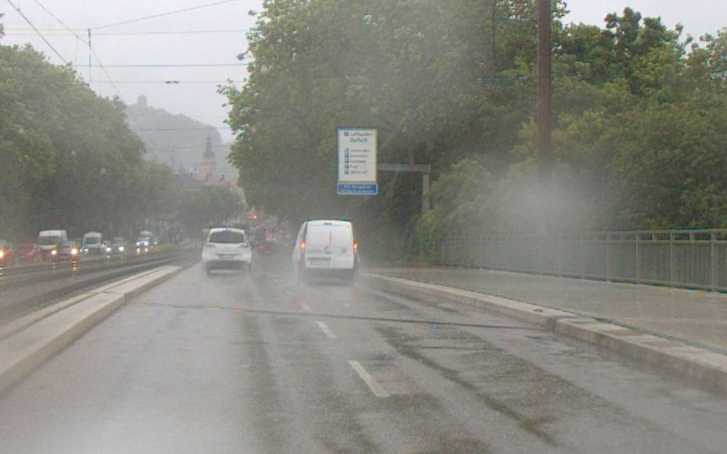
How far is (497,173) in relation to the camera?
57987mm

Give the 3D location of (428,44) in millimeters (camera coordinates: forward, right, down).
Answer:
(65686, 3144, -8393)

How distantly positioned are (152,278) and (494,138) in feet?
119

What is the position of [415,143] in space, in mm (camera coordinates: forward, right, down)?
(70036, 2700, -4100)

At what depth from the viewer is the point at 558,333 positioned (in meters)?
18.4

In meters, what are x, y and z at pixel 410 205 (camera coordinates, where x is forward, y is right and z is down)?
(69.27, 2.38, -1.06)

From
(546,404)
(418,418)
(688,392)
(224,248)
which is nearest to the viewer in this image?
(418,418)

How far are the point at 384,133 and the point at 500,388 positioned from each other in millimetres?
54621

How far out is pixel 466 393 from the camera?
11690 mm

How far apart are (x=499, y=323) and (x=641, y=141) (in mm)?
30518

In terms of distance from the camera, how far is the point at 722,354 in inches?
539

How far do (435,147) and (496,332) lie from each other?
51458mm

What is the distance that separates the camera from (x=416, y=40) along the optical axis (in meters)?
65.6

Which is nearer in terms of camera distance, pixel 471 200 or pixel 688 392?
pixel 688 392

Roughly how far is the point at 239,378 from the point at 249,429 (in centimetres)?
303

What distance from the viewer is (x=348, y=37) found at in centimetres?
6986

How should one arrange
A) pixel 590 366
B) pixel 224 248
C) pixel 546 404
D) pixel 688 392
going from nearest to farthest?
pixel 546 404
pixel 688 392
pixel 590 366
pixel 224 248

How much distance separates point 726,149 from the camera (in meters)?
50.2

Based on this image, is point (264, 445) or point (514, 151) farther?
point (514, 151)

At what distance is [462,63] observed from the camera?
70.7m

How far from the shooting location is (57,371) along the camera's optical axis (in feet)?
41.5

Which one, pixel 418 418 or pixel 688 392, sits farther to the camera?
pixel 688 392

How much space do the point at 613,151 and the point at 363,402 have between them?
4670cm
